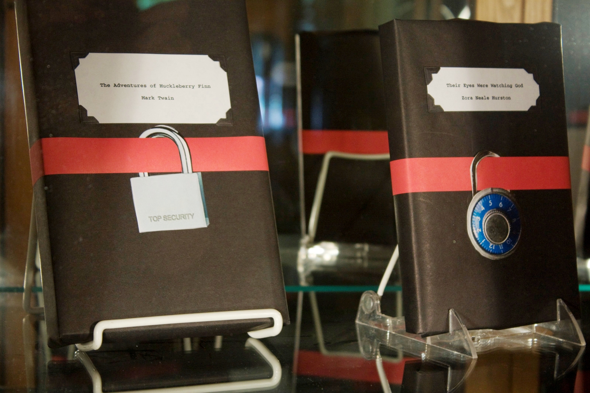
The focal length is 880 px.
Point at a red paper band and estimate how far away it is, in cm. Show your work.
Position in the image: (144, 154)
Edges: (31, 156), (265, 153)
Span in the image = sqrt((265 - 31)**2 + (156 - 153)**2) = 234 px
Physical span ~ 15.0 cm
Depth = focal length * physical span / span in the image = 880 * 15.0 / 234 = 56.4 cm
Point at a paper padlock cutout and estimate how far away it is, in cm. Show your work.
Position in the image: (170, 192)
Edges: (166, 125), (171, 229)
Span in the image = sqrt((171 - 166)**2 + (229 - 125)**2) = 104 px
Physical span ~ 6.6 cm
Depth = focal length * physical span / span in the image = 880 * 6.6 / 104 = 55.8 cm
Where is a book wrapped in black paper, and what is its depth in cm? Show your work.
Position in the image: (436, 168)
Edges: (464, 22), (495, 326)
Span in the image = sqrt((495 - 464)**2 + (326 - 22)**2) = 306 px
Physical span ~ 20.1 cm
Depth = focal length * physical span / span in the image = 880 * 20.1 / 306 = 57.8 cm
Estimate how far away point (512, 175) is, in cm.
58.7
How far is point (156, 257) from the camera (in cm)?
55.4
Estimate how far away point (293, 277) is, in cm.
76.3
